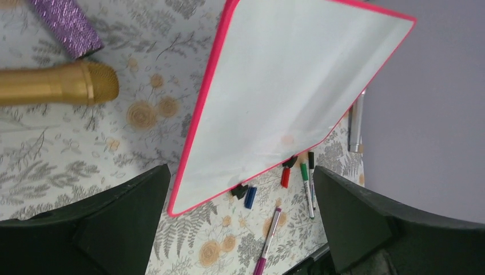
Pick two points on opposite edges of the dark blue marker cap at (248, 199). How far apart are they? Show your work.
Physical size ≈ 3.9 cm
Opposite edges: (247, 208), (252, 186)
Apparent size = √((252 − 247)² + (208 − 186)²) = 23 px
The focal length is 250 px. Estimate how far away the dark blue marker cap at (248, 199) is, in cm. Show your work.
Depth = focal length × physical size / apparent size = 250 × 3.9 / 23 = 42.4 cm
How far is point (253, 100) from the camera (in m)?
0.250
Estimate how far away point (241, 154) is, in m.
0.333
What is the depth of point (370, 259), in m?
0.083
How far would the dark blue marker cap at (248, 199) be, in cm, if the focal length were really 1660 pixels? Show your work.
Depth = focal length × physical size / apparent size = 1660 × 3.9 / 23 = 281.5 cm
